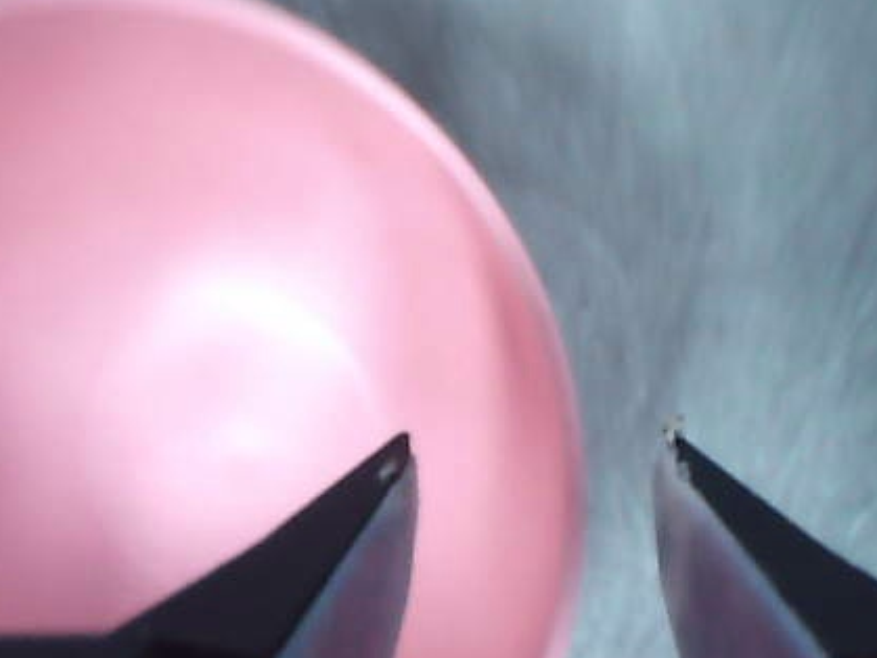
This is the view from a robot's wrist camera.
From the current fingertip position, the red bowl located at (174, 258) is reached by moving 8 centimetres to the left, 0 centimetres up and 8 centimetres forward.
